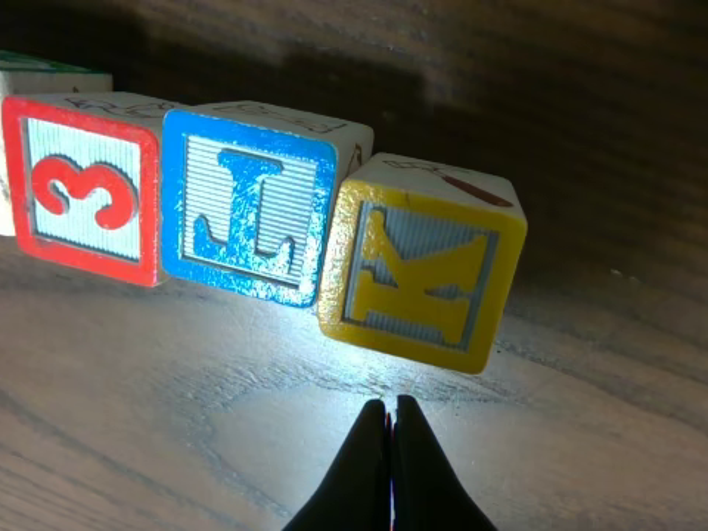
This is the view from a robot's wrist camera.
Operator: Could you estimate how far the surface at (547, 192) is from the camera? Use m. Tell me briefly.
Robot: 0.10 m or so.
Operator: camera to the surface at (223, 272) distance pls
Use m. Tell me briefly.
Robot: It's 0.08 m away.
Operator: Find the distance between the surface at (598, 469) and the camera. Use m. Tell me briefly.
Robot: Roughly 0.12 m from the viewpoint.
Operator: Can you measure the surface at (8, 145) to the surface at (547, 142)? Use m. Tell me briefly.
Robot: I'd say 0.10 m.
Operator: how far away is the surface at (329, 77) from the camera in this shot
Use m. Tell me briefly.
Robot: I'd estimate 0.10 m.
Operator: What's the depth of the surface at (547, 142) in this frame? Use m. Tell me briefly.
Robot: It's about 0.09 m away.
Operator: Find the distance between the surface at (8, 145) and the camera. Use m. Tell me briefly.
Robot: Around 0.08 m.
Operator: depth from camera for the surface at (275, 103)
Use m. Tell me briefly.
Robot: About 0.10 m.
